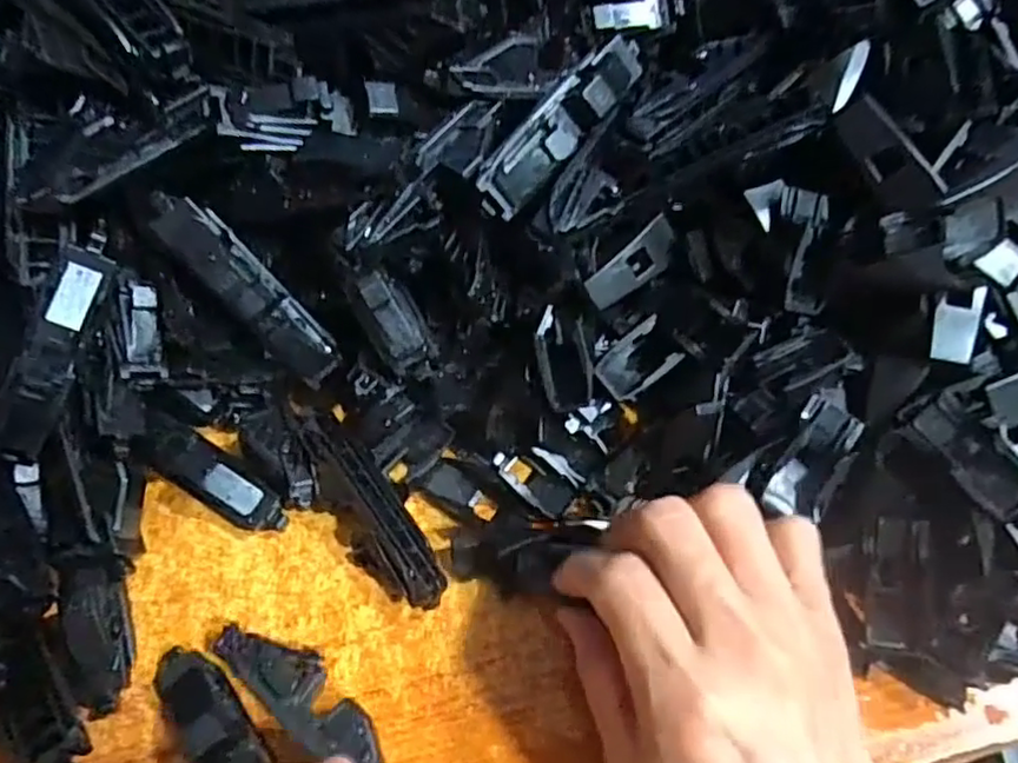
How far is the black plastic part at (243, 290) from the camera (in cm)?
24.2
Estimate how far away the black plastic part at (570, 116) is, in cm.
24.0
